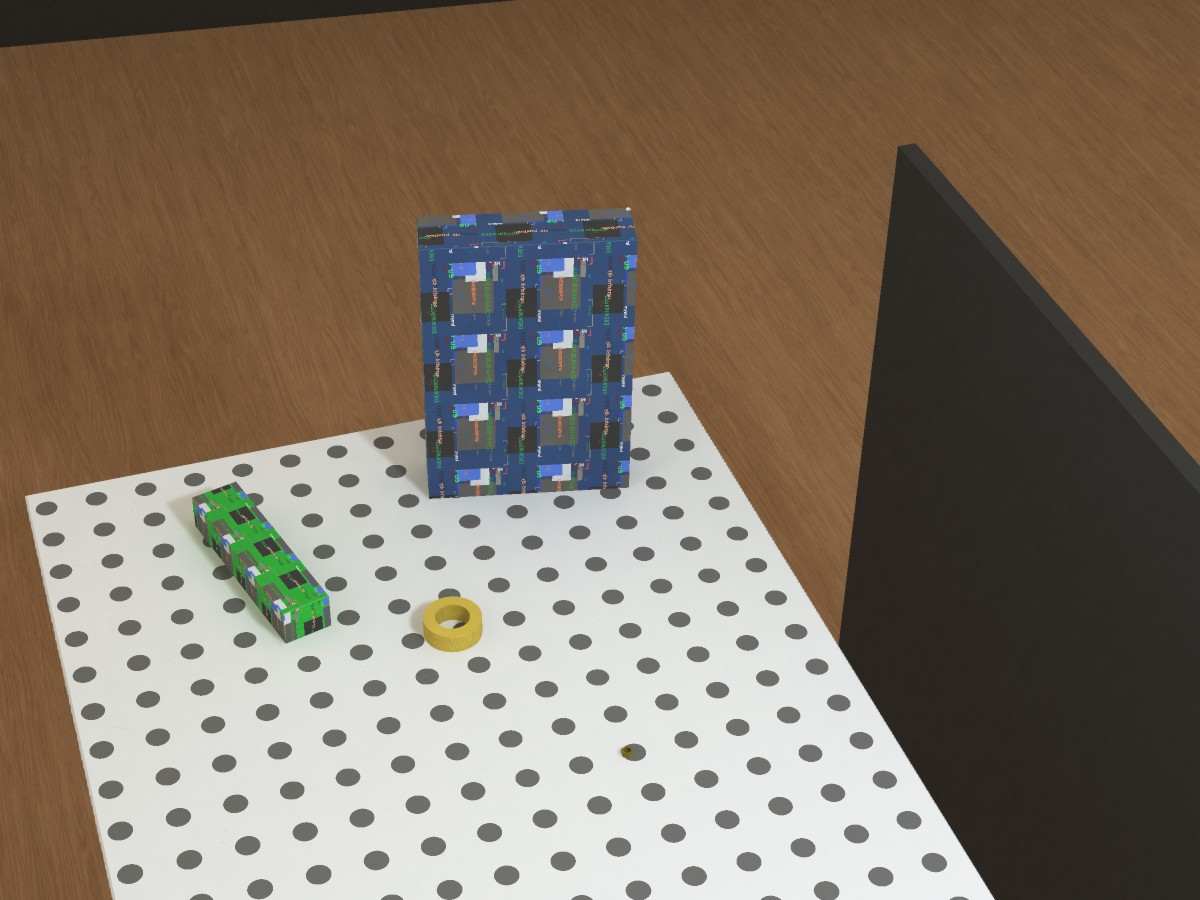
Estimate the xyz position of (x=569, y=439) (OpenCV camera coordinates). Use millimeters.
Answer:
(-30, -10, 2114)

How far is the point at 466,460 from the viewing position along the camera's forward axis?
211.6 centimetres

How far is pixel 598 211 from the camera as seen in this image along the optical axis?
2.015 metres

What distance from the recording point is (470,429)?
209.3 cm

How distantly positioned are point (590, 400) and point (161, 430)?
4.440ft

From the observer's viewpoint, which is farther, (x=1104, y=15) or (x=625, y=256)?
(x=1104, y=15)

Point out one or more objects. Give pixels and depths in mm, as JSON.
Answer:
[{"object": "box", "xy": [262, 562], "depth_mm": 2009}]

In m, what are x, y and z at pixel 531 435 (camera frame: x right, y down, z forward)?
(-0.066, -0.014, 2.106)

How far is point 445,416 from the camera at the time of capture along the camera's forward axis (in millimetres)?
2080

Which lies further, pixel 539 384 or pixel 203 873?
pixel 539 384

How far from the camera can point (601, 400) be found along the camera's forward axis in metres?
2.089

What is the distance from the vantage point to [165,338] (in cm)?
345.9

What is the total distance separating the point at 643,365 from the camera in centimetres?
342.6

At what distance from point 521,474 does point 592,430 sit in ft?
0.280

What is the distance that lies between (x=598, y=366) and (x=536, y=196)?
5.858 ft

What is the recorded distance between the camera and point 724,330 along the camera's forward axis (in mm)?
3504

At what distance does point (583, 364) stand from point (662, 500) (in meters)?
0.175
